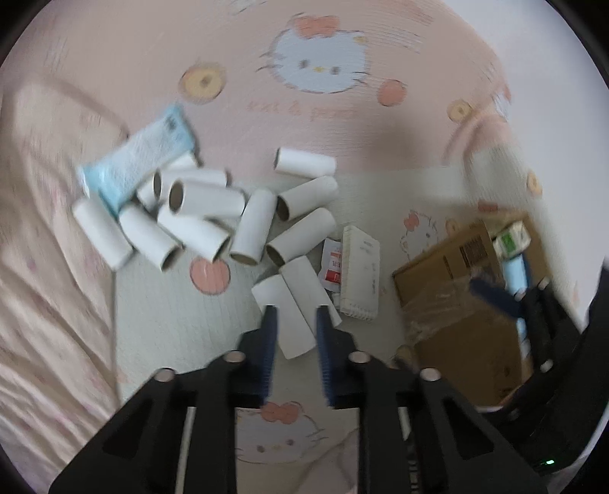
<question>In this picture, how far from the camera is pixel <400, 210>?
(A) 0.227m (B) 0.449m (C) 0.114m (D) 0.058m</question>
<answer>B</answer>
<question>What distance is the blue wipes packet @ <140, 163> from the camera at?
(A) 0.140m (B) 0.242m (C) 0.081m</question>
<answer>B</answer>
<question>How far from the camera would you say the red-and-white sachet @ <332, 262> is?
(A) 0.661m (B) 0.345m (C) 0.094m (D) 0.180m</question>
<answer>B</answer>
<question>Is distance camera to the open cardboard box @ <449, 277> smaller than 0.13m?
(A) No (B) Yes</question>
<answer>A</answer>
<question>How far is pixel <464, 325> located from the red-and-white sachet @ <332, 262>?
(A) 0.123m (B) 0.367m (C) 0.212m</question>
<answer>C</answer>
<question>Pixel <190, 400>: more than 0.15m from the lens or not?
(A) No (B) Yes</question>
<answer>A</answer>
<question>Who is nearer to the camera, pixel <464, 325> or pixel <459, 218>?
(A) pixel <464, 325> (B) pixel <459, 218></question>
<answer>A</answer>
